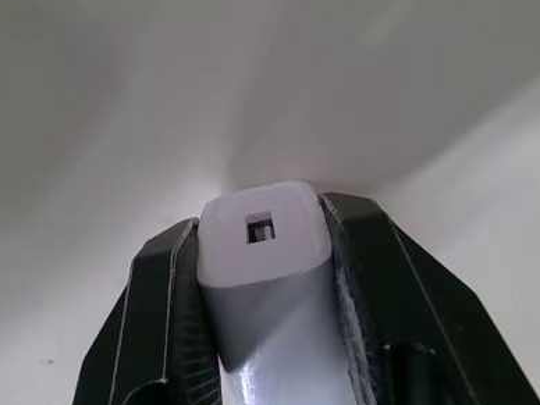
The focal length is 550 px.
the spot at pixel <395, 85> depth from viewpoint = 9 cm
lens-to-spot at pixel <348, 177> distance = 10 cm
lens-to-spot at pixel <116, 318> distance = 7 cm
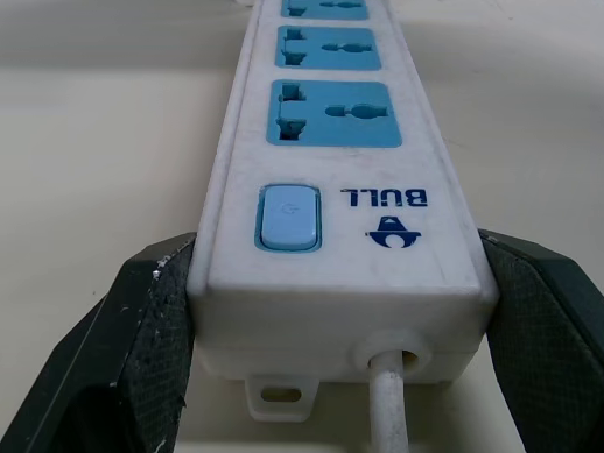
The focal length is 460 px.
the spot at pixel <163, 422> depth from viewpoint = 7 cm
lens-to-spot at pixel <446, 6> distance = 28 cm
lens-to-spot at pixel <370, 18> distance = 17 cm
